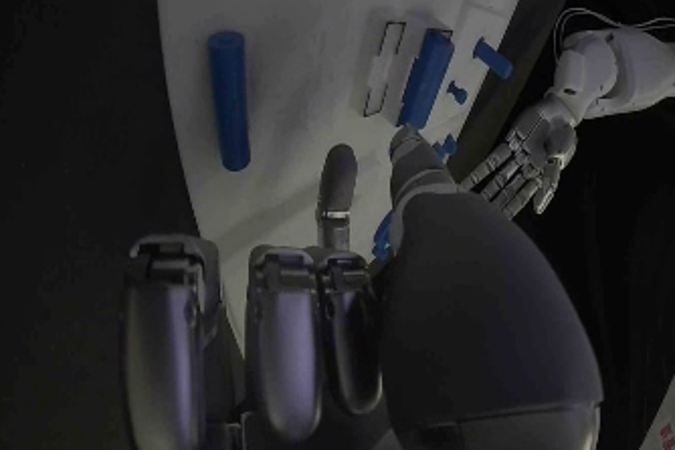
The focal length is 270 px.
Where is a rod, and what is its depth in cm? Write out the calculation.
Pixel: (229, 99)
Edge pixels: (224, 31), (234, 170)
Span in pixels = √((234 − 224)² + (170 − 31)²) = 139 px
True span ≈ 5.0 cm
Depth = focal length × true span / span in pixels = 270 × 5.0 / 139 = 9.7 cm
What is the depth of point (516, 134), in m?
0.378
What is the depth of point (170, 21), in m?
0.069
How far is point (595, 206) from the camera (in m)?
0.750
